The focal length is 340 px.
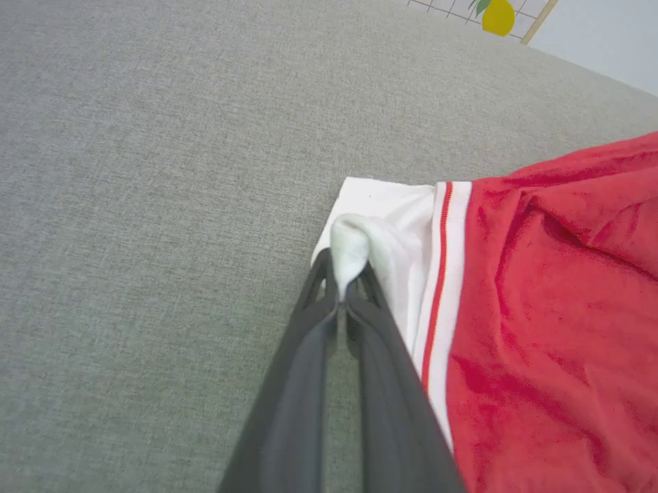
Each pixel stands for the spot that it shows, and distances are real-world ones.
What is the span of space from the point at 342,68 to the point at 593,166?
17.7cm

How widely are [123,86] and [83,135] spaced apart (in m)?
0.042

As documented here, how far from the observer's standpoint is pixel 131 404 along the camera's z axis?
13.1cm

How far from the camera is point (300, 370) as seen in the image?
6.8cm

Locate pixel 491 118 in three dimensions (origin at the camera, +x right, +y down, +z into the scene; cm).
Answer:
(12.3, -9.7, 24.8)

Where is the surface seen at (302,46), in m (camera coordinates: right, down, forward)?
(-0.020, -0.151, 0.244)

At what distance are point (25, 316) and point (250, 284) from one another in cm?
9.3

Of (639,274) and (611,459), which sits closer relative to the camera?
(611,459)

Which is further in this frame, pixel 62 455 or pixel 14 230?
pixel 14 230

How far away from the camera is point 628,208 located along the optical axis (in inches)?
7.41

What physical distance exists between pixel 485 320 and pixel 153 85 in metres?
0.228

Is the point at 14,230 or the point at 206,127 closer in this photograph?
the point at 14,230

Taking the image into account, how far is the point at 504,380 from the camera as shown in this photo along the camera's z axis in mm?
151

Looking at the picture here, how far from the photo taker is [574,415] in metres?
0.149

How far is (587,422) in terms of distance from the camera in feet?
0.489

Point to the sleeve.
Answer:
(384, 226)

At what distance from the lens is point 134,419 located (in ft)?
0.427

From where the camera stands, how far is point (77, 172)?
163 mm
